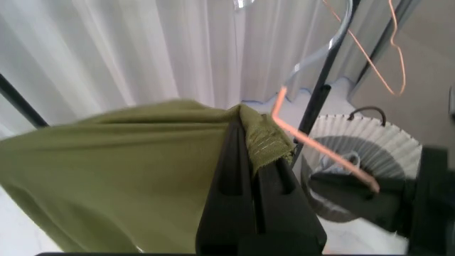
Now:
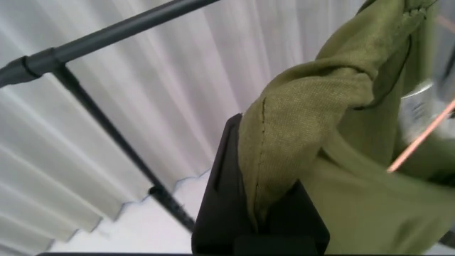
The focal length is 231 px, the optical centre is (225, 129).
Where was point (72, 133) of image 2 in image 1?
out of view
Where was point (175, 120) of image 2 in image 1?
[101, 76]
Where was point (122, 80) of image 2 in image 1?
[32, 14]
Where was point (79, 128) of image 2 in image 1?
out of view
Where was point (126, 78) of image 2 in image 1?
[37, 13]
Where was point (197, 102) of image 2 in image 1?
[129, 60]
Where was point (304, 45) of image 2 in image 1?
[249, 25]
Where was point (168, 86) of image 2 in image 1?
[94, 35]
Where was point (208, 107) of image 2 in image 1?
[141, 68]
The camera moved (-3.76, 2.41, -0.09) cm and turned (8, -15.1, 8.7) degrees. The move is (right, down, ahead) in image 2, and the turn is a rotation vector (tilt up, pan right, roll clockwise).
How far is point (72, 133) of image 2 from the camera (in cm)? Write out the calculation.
Same point in image 1: out of view, so can't triangulate
Estimated depth ≈ 108.1 cm
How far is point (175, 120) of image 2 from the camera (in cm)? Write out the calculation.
Same point in image 1: (101, 76)
Lens distortion: small
Without the rotation = (101, 76) rotated by (-8, 15.1, -8.7) degrees = (169, 125)
Disparity in x = 169 - 175 = -6 px, too small to triangulate
Estimated depth ≈ 122.1 cm
